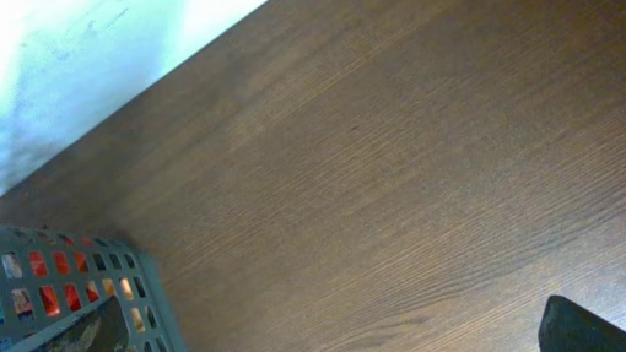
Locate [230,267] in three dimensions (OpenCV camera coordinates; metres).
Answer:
(-0.097, 0.109, 0.478)

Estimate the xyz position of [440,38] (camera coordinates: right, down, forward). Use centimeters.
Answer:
(14.2, -15.3, 43.4)

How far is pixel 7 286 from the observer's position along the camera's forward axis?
0.319 m

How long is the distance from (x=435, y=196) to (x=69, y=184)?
0.492 meters

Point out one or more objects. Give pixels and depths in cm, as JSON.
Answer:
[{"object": "container", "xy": [71, 283], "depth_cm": 37.7}]

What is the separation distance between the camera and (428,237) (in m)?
0.411

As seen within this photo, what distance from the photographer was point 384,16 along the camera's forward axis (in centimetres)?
45.8

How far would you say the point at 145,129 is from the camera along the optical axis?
54.3cm

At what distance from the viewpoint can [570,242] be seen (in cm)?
36.8

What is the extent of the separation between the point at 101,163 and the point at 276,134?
259 millimetres

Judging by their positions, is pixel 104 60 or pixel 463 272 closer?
pixel 463 272

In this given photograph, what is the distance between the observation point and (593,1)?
0.388 metres

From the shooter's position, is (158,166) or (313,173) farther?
(158,166)

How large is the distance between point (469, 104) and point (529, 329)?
0.761ft

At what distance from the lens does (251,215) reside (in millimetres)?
478

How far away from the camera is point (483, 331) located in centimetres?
38.3

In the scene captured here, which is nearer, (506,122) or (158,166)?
(506,122)

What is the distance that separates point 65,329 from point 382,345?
1.269 feet
